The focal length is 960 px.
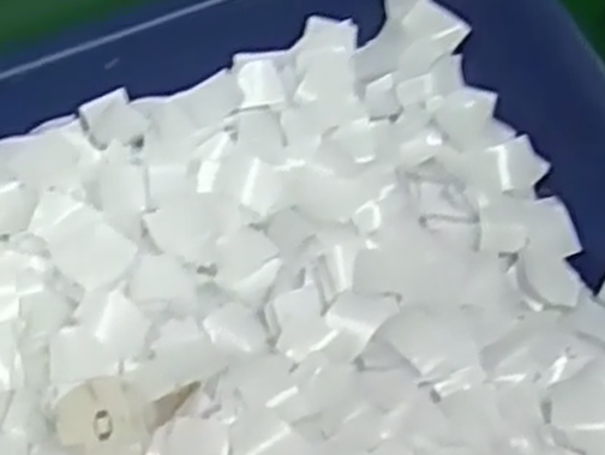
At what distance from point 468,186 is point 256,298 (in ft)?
0.257

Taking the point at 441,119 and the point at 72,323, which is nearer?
the point at 72,323

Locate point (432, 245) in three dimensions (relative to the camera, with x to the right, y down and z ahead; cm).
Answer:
(4.0, 0.5, 30.1)

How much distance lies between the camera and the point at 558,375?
0.289 m

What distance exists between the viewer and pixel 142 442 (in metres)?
0.266

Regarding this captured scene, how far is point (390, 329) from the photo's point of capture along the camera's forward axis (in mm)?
285

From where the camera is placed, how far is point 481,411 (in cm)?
28.0

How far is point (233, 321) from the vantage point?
0.280 metres

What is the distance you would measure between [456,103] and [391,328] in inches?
3.33

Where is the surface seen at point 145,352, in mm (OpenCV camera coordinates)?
(-45, 36, 277)

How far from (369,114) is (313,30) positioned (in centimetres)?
3.4

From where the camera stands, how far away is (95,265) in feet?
0.934

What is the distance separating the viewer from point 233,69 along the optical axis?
0.316 meters

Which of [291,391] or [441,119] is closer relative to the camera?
[291,391]

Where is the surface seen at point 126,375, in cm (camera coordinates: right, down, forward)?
(-5.1, 4.2, 27.5)

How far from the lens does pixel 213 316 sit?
28.0 cm

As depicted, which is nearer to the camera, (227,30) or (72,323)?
(72,323)

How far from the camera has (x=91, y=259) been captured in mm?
286

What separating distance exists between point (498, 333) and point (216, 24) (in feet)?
0.428

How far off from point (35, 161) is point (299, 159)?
0.274 ft

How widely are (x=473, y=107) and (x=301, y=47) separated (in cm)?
6.1
